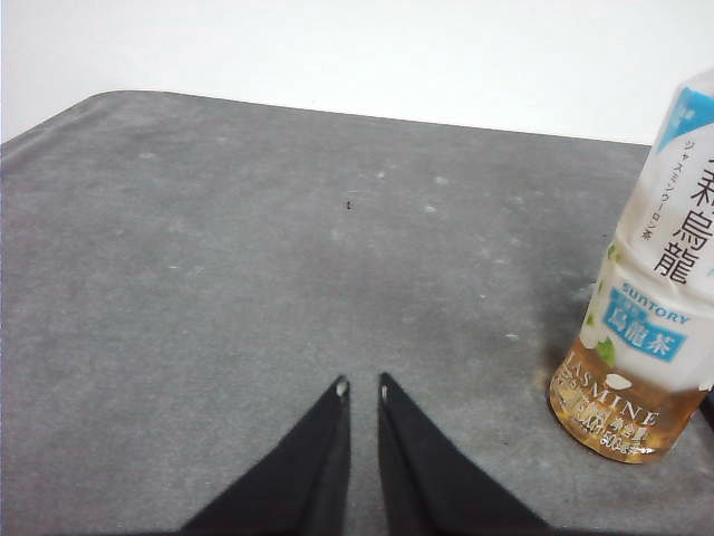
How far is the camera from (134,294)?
1.075 feet

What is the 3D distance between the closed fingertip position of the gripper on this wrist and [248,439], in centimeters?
14.5

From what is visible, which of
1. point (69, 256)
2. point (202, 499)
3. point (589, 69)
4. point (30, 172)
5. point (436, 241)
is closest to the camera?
point (202, 499)

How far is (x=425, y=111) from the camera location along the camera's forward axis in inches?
27.24

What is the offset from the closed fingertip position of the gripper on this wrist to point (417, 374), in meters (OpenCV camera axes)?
(0.029, 0.031, 0.169)

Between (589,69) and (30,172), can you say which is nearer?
(30,172)

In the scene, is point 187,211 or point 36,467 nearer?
point 36,467

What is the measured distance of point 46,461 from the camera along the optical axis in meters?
0.225

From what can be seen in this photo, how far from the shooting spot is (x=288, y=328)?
314 mm

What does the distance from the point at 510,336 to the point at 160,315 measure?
0.221 metres

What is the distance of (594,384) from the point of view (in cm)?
24.1

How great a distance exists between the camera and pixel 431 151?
60.4cm

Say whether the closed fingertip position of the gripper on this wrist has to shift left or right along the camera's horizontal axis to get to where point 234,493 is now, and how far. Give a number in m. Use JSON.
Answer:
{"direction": "left", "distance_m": 0.020}

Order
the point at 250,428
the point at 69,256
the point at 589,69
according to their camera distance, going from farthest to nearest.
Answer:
the point at 589,69 > the point at 69,256 > the point at 250,428

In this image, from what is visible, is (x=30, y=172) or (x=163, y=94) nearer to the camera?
(x=30, y=172)

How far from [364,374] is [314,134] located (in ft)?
1.307

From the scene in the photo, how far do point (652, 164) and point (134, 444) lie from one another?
25.6 cm

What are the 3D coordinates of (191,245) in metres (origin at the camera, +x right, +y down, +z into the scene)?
(-0.131, -0.018, 0.382)

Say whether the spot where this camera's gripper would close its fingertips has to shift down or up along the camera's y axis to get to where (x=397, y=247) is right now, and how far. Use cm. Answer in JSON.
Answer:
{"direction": "up", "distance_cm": 4.7}

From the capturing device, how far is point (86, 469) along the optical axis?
22.4 centimetres

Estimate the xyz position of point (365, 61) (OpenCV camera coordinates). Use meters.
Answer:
(0.000, -0.268, 0.658)

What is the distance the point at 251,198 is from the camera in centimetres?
45.6

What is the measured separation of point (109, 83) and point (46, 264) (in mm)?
438

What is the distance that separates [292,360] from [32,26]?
0.633m

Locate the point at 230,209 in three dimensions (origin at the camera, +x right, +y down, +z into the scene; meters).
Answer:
(-0.116, -0.051, 0.434)

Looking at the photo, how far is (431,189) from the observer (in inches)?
20.15

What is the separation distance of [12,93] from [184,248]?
1.714 ft
